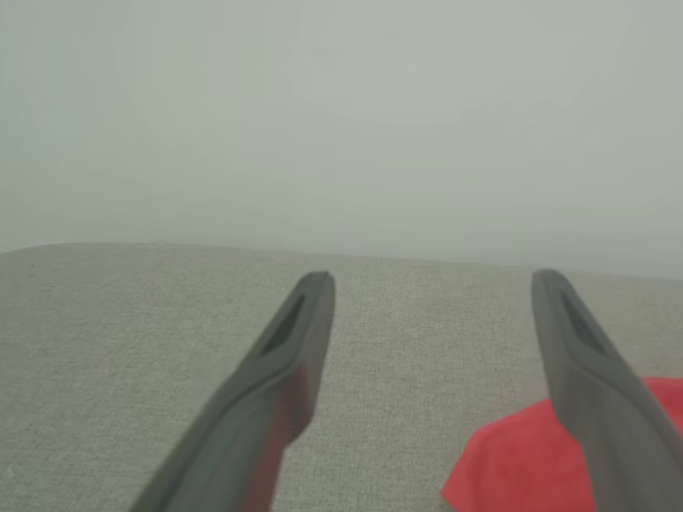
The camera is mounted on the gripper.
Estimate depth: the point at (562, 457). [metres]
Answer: 0.224 m
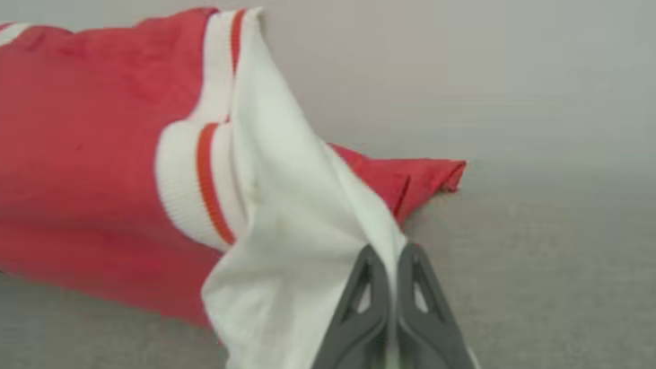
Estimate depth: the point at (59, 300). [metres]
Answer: 0.254 m
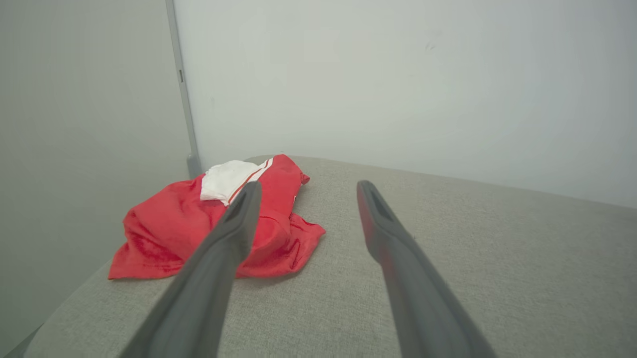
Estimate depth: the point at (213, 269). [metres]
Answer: 0.067 m
